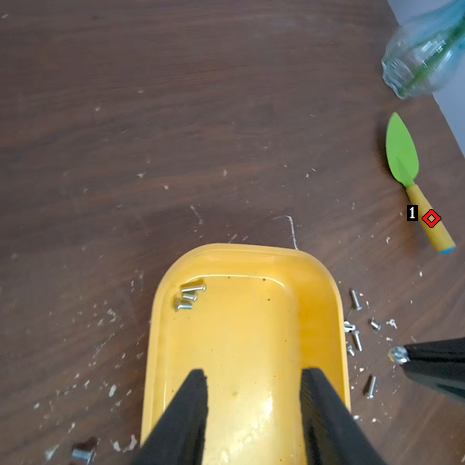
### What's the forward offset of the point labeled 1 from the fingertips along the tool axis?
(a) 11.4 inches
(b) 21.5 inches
(a)

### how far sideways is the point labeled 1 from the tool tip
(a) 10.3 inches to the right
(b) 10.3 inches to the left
(a)

